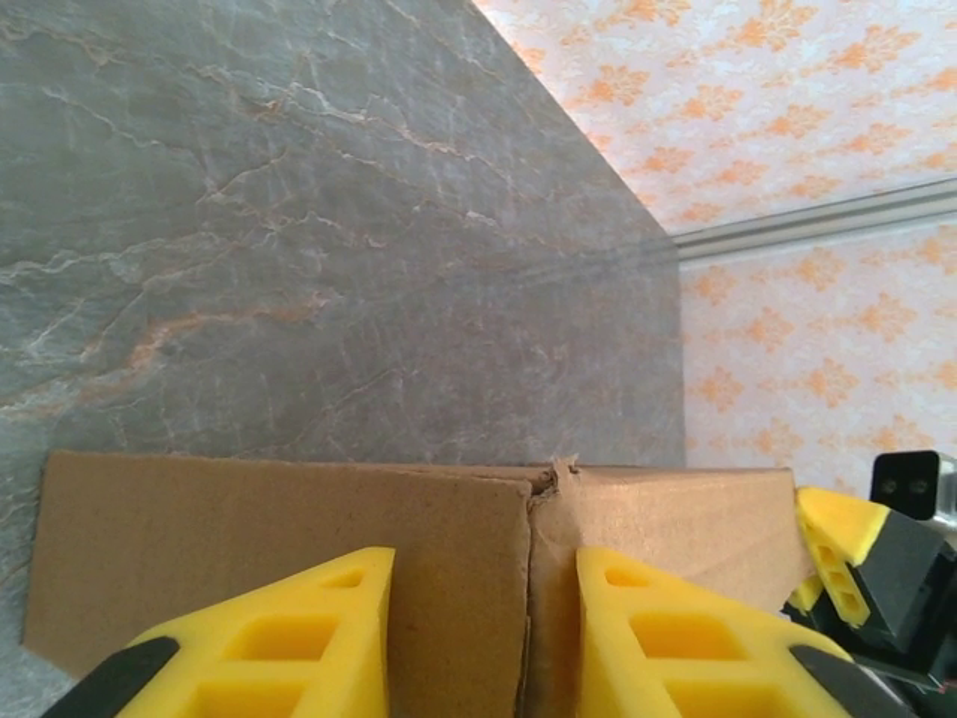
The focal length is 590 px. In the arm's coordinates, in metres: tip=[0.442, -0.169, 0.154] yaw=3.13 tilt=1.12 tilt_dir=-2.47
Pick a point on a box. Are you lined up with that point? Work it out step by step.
Box: at (226, 539)
Going straight down, the gripper lands at: (69, 523)
Gap right in the image: about -0.009 m (measured in the arm's xy plane; from this camera angle, the point appears right of the landing spot)
Gap up in the image: about 0.003 m
Image right, in the arm's axes = (cos(yaw), sin(yaw)) = (cos(3.13), sin(3.13)) = (-1.000, 0.012)
Image up, in the arm's axes = (-sin(yaw), cos(yaw)) = (-0.012, -1.000)
Move = gap right * image right + gap up * image up = -0.009 * (-1.000, 0.012) + 0.003 * (-0.012, -1.000) = (0.009, -0.003) m
New position = tip + move = (0.442, -0.169) + (0.009, -0.003) = (0.451, -0.172) m
Distance to move = sqrt(0.009^2 + (-0.003)^2) = 0.009 m
Lined up (within 0.02 m)? 0.009 < 0.02, so yes
